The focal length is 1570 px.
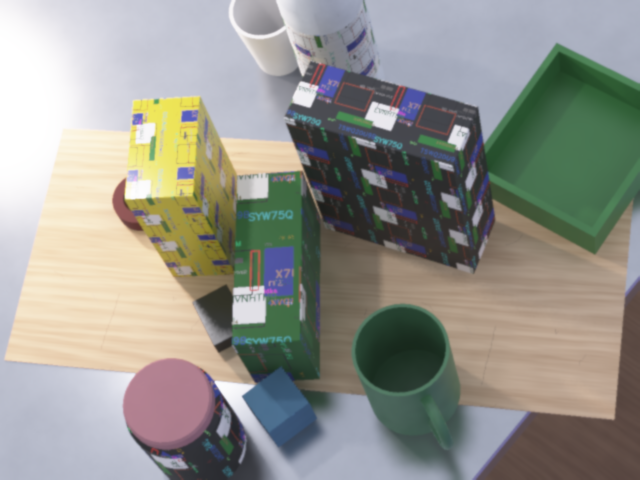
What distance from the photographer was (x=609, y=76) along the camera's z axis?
1441 millimetres

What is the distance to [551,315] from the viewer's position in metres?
1.393

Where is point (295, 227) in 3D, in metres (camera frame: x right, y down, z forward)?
(-0.021, -0.011, 1.363)

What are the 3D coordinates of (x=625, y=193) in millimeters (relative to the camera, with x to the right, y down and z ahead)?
(272, -41, 1392)

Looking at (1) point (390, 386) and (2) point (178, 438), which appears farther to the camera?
(1) point (390, 386)

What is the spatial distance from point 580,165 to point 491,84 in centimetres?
12.4

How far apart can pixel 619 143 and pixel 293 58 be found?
1.064 ft

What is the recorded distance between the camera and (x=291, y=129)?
1291 mm

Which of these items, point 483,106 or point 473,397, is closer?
point 473,397

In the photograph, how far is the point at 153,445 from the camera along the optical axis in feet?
4.182

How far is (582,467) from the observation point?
2.170 m

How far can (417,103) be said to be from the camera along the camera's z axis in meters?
1.260

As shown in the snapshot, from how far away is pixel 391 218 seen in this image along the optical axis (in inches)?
54.29

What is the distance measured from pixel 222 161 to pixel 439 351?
263 millimetres

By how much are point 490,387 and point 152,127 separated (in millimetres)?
372

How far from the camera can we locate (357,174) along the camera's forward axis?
1321 mm
